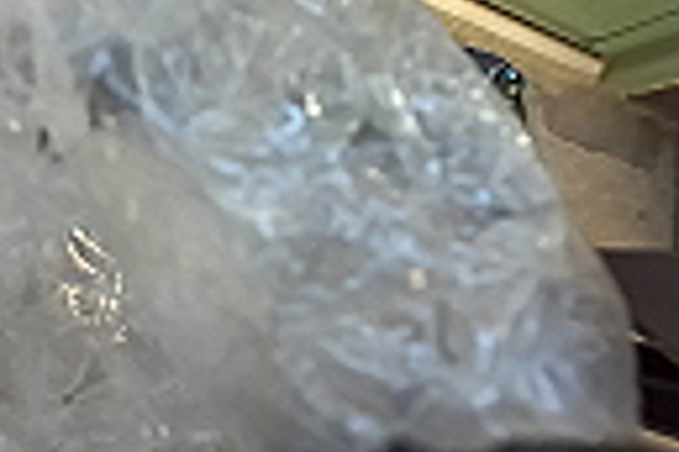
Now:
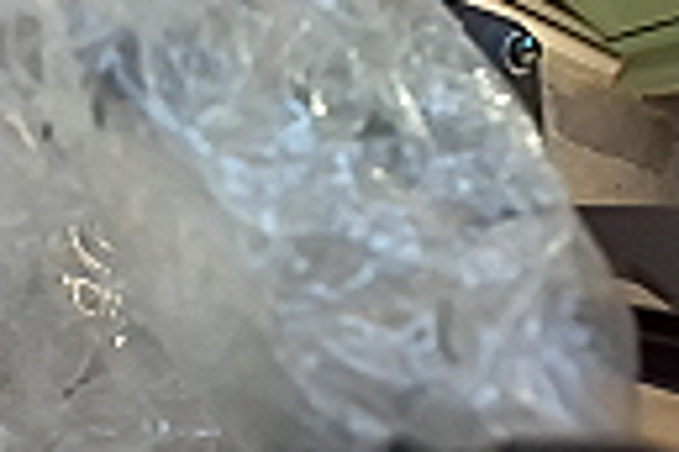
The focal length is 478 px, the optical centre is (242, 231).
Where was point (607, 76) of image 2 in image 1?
[592, 76]
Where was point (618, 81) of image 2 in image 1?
[602, 81]
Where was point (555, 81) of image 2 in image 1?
[540, 81]
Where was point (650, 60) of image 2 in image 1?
[631, 59]
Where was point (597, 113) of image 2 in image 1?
[584, 112]
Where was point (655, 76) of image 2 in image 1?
[637, 73]
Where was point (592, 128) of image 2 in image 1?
[580, 127]
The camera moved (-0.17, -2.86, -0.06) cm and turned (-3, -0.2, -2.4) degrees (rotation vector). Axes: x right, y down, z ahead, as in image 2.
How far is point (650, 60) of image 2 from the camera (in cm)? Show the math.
Match in image 1: (631, 59)
Lens distortion: small
With the camera's turn undone = (631, 59) rotated by (3, 0.2, 2.4) degrees = (649, 47)
Shift in y = 47 - 60 = -13 px
Pixels from centre = 47 - 231 = -184 px
Depth = (focal length * move down - pixels from centre * move ahead) / shift = (478 * (-2.86) - (-184) * (-0.06)) / (-13) = (-1367.08 - 11.04) / (-13) = -1378.12 / (-13) = 106.0 cm
